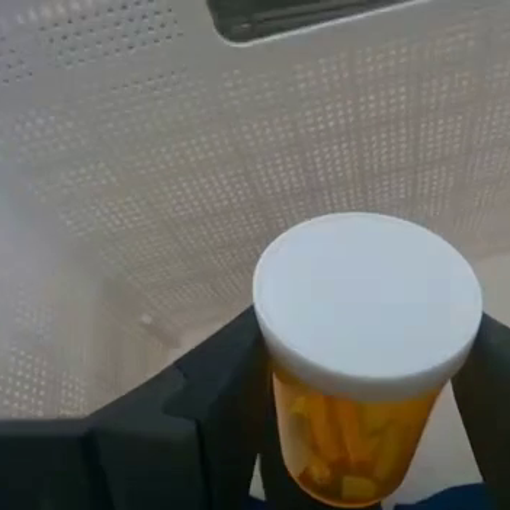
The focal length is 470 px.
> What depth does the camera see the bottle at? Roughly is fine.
9 centimetres
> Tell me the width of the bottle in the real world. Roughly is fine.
4 centimetres
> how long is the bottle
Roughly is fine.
6 centimetres
